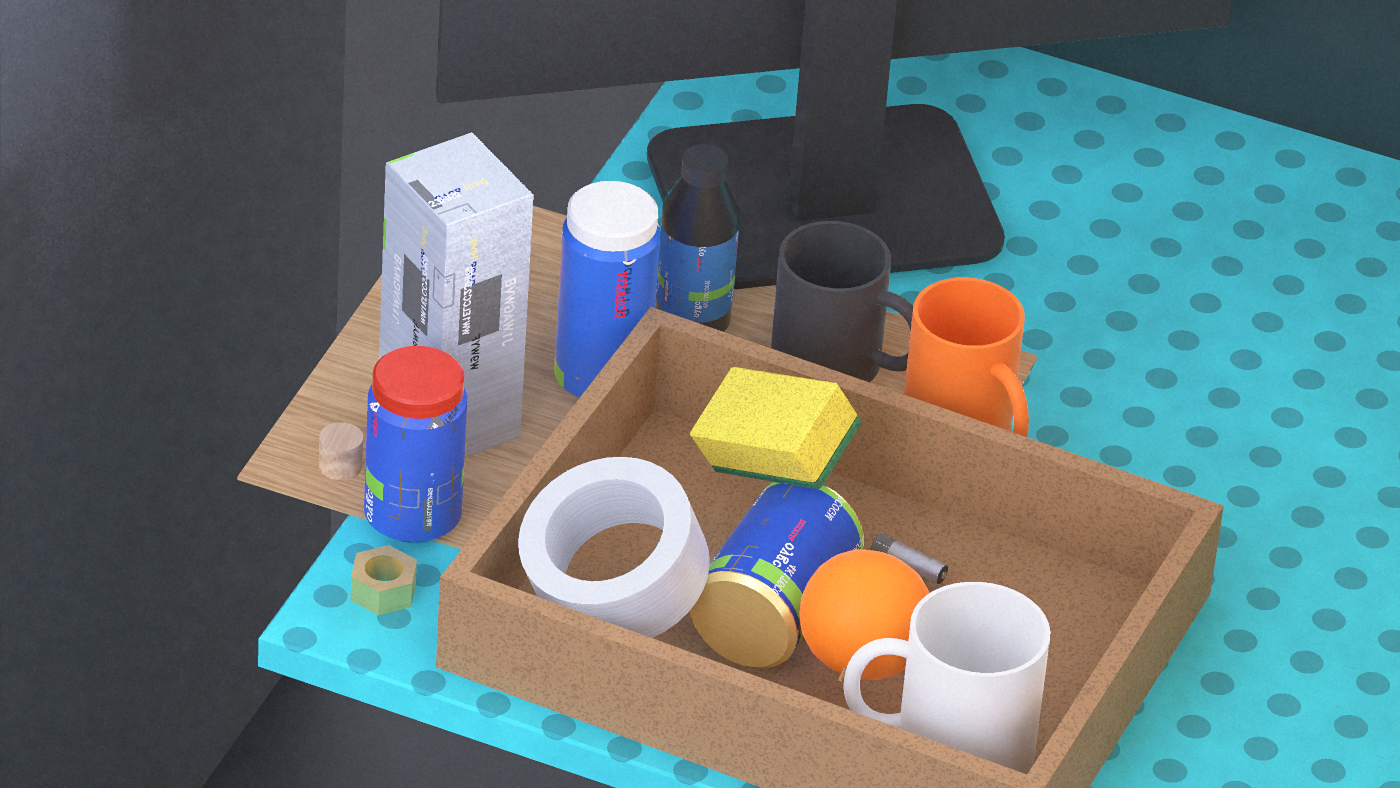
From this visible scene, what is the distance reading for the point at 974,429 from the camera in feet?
13.05

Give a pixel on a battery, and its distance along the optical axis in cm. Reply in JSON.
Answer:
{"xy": [912, 558], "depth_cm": 396.9}

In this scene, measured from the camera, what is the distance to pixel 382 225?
5458mm

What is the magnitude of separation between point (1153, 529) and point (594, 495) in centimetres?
36.0

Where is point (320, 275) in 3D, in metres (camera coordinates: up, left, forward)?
(0.091, 0.291, 4.807)

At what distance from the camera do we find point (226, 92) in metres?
4.50

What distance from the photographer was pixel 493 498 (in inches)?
158.00

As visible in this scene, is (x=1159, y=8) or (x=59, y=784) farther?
(x=59, y=784)

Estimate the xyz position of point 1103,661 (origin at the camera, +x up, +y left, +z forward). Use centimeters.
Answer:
(-16.3, -24.6, 381.8)

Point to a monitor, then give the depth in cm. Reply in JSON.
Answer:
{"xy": [838, 104], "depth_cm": 417.7}

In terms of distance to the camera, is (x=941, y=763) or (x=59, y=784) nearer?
(x=941, y=763)

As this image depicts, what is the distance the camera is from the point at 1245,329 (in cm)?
419.5

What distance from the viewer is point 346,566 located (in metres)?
3.96

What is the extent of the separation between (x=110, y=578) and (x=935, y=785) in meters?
1.00

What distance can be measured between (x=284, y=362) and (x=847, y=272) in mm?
778

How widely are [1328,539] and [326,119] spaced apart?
3.314 ft

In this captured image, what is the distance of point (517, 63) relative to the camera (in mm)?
4124

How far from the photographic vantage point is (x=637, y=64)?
4148 mm

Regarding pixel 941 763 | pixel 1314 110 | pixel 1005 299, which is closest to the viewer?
pixel 941 763
